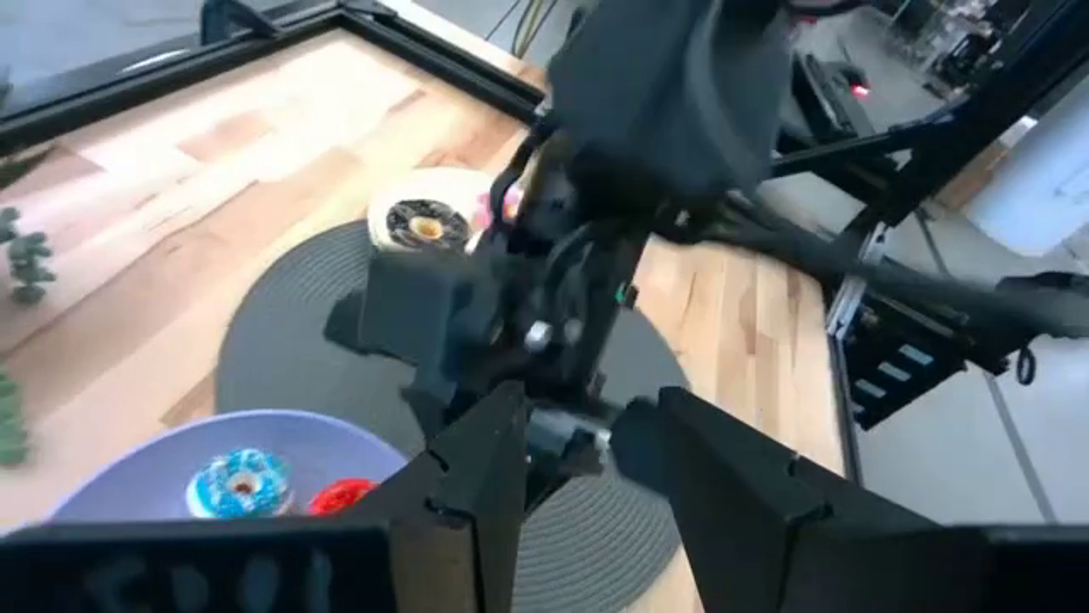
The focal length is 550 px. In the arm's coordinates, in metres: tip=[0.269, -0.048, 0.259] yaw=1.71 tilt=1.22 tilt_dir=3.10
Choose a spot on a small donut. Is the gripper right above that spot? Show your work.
Small donut: pixel (235, 487)
Spot straight below the gripper: below the image
Offset right in the image ≈ -0.087 m
Offset up in the image ≈ 0.088 m
Image right, in the arm's axes = (cos(yaw), sin(yaw)) = (cos(1.71), sin(1.71)) = (-0.139, 0.990)
Image up, in the arm's axes = (-sin(yaw), cos(yaw)) = (-0.990, -0.139)
Move = offset right * image right + offset up * image up = -0.087 * (-0.139, 0.990) + 0.088 * (-0.990, -0.139) = (-0.075, -0.098) m
Target = tip + move = (0.269, -0.048) + (-0.075, -0.098) = (0.194, -0.146) m
Length of the move = sqrt((-0.075)^2 + (-0.098)^2) = 0.123 m
Lined up (within 0.02 m)? 0.123 >= 0.02, so no
